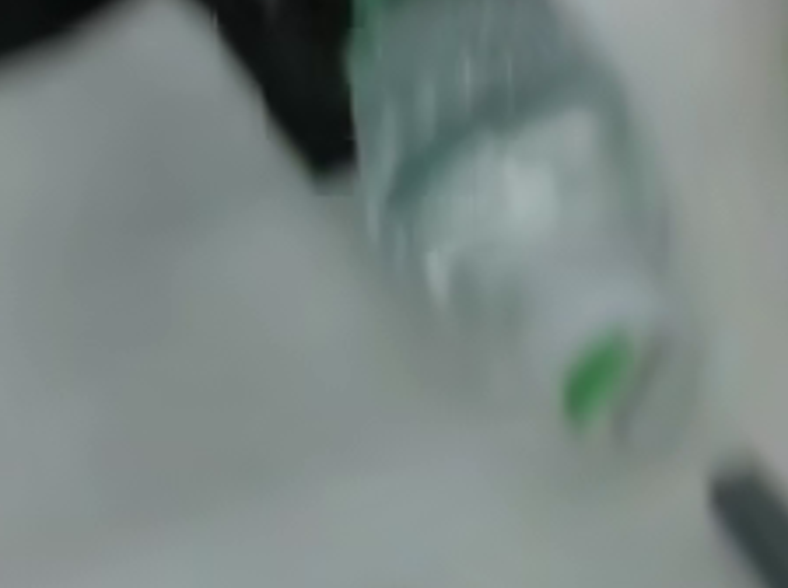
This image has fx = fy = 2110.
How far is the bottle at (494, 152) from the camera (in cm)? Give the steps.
Physical size: about 5.5 cm
Edge pixels: (362, 206), (625, 100)
Size in pixels = sqrt((625 - 362)^2 + (206 - 100)^2) = 284 px
Depth = focal length * physical size / size in pixels = 2110 * 5.5 / 284 = 40.9 cm
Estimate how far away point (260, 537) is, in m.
0.42
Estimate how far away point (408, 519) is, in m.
0.41
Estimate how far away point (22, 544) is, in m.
0.44
